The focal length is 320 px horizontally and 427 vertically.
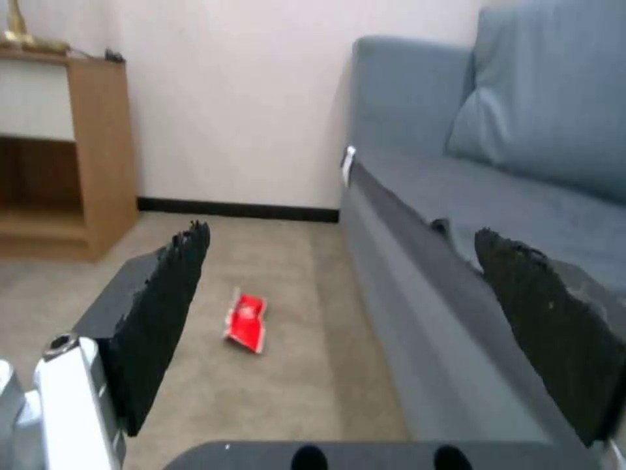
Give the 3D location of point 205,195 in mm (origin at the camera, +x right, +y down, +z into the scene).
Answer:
(-465, -126, 1350)

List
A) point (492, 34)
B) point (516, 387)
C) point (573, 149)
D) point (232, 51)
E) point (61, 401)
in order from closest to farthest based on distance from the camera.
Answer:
point (61, 401)
point (516, 387)
point (573, 149)
point (492, 34)
point (232, 51)

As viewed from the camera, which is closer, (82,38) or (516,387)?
(516,387)

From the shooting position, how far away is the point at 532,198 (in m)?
0.693

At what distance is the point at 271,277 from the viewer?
3.341 ft

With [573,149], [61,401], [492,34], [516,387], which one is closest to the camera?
[61,401]

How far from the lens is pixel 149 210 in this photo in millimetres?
1331

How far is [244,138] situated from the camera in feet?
4.296

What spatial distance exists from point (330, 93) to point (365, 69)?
0.637 ft

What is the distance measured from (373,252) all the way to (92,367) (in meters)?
0.730

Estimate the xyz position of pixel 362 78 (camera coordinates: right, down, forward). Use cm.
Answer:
(17.7, -42.6, 114.9)

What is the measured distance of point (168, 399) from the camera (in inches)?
24.29

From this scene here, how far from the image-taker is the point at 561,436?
0.257 metres

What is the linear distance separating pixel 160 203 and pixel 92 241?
1.314ft

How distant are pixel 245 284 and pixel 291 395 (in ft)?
1.238

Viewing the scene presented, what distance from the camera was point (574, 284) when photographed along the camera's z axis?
8.3cm

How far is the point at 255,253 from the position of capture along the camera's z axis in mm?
1135

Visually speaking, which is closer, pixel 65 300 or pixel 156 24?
pixel 65 300

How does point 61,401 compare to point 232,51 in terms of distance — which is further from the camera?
point 232,51

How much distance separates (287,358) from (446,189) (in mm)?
454

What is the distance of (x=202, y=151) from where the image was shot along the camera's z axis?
1305 mm

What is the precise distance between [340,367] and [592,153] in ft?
2.404

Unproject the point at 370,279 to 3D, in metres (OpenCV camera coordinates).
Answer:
(0.142, 0.084, 0.810)
